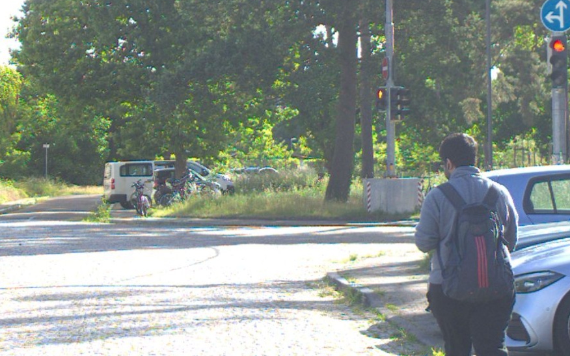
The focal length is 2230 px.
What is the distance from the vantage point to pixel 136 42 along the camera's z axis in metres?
76.3

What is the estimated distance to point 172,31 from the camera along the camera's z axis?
77016 mm

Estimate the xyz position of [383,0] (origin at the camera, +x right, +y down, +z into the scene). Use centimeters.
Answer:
(276, -492, 6264)

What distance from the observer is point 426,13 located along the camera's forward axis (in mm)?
61464

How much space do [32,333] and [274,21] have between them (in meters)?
48.0

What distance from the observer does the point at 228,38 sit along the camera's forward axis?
75683 millimetres

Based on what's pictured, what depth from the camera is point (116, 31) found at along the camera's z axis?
3131 inches

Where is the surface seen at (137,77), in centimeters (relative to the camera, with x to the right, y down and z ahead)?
(-514, -349, 7779)

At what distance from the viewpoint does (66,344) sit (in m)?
18.6

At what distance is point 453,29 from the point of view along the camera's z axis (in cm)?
6785

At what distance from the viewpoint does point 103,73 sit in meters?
78.0

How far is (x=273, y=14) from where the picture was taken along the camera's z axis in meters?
67.3

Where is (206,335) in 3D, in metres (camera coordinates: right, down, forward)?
(-0.69, 1.38, 19.66)
